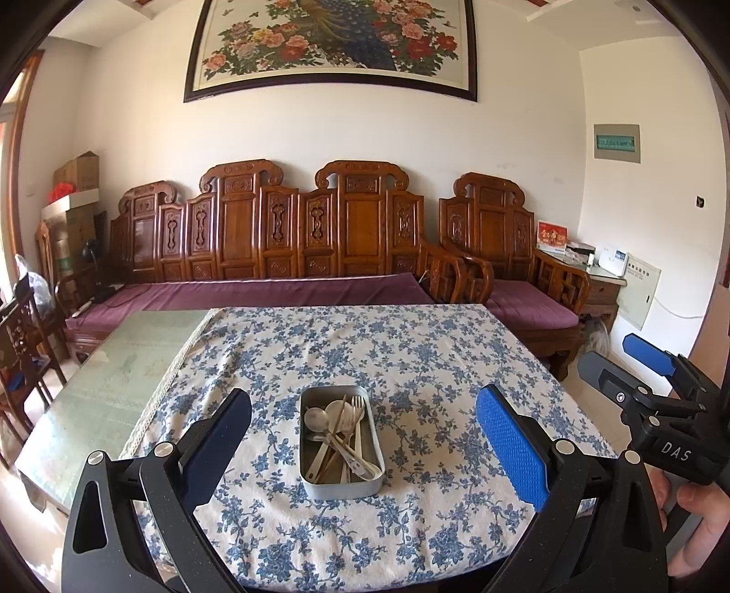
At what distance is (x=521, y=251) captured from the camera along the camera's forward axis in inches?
63.66

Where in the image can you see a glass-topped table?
[114, 365]

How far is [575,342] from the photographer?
1.203 m

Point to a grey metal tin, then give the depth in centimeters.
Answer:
(308,470), 38.4 centimeters

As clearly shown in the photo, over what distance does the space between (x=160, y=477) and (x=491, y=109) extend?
2.042m

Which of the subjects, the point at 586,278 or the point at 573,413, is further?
the point at 586,278

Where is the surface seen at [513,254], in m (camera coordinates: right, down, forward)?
(0.971, -0.365, 1.617)

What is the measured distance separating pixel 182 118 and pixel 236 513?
6.457 ft

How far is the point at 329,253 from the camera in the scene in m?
1.524

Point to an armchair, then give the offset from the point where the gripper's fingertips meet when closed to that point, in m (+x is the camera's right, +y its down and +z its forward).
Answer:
[502,256], offset (0.879, -0.381, 1.484)

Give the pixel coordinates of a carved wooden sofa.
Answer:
(274,237)

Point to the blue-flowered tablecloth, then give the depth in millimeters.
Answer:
[411,365], 668 millimeters

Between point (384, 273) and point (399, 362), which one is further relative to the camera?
point (384, 273)

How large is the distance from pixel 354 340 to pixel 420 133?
1.330m

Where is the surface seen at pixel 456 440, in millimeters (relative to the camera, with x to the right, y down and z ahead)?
(170, 241, 461)

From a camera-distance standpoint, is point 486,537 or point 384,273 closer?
point 486,537

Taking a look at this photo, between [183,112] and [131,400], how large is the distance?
1701 millimetres

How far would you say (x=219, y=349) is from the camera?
0.686 metres

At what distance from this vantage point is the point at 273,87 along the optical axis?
3.873ft

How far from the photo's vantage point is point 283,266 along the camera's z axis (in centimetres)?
151.2

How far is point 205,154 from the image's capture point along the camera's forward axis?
129.6 cm

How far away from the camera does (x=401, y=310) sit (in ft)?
3.069
